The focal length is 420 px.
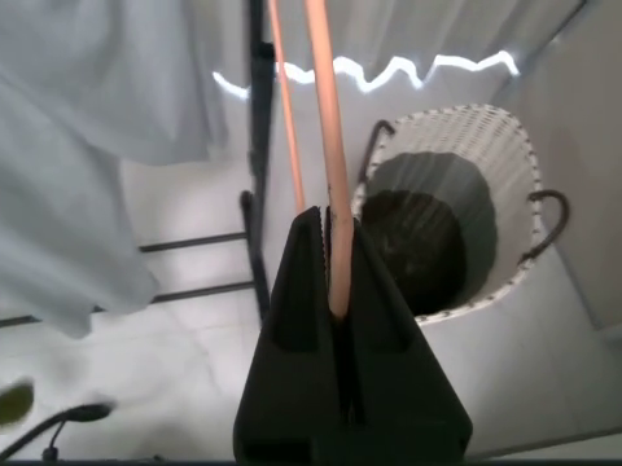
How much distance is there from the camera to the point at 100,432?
0.945 m

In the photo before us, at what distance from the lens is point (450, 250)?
3.636ft

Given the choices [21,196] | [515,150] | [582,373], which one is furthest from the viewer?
[582,373]

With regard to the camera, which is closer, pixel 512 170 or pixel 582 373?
pixel 512 170

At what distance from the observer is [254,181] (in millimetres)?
736

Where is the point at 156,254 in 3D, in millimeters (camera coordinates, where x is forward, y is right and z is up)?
(1112, -419, -58)

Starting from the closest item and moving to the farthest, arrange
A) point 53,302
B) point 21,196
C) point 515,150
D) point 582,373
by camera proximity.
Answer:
point 21,196
point 53,302
point 515,150
point 582,373

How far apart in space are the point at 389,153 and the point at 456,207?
0.281 metres

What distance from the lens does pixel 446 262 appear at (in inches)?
43.85

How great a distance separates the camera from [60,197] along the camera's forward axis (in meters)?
0.546

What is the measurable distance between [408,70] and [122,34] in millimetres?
1149

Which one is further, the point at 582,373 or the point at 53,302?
the point at 582,373

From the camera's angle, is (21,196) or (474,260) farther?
(474,260)

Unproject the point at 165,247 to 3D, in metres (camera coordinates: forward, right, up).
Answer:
(1.117, -0.395, -0.041)

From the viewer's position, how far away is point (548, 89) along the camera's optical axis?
1.242 metres

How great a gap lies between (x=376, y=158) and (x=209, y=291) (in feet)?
1.913

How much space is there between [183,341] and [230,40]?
0.832 m

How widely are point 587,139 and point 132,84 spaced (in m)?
1.148

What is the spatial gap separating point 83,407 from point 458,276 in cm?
95.4

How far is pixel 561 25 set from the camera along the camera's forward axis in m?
1.338

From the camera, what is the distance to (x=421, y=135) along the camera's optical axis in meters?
0.898

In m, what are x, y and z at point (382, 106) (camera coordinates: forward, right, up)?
(1.396, 0.236, 0.416)

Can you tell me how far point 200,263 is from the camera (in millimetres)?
1123
